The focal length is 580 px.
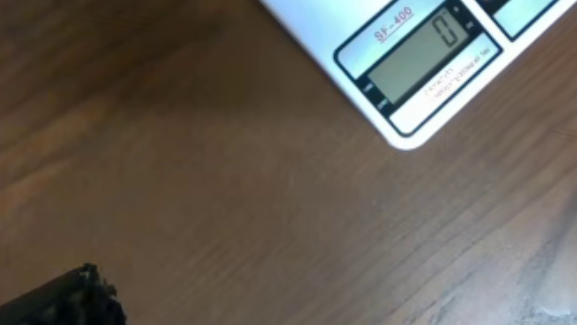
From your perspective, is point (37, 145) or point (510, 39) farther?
point (37, 145)

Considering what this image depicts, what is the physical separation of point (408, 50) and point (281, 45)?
6.7 cm

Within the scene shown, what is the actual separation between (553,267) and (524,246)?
18mm

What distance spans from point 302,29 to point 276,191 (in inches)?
3.25

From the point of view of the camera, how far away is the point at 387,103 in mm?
277

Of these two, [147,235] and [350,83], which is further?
[147,235]

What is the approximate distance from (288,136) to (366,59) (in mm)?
57

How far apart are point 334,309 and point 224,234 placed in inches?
2.61

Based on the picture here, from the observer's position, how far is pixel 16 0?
316mm

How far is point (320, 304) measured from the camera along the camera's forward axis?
295mm

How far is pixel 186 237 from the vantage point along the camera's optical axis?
0.30 meters

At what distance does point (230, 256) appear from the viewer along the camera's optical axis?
0.30 metres

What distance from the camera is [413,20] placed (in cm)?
27.4

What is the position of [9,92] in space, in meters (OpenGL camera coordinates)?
(-0.138, 0.036, -0.315)

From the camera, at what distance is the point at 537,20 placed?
272mm

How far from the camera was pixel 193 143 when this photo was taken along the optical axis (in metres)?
0.30

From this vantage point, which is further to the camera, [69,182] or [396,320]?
[69,182]

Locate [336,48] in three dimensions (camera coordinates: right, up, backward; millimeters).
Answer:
(24, 55, -276)

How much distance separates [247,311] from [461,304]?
106 millimetres

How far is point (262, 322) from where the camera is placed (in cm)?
29.8

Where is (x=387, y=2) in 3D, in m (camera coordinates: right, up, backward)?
(0.049, 0.079, -0.274)
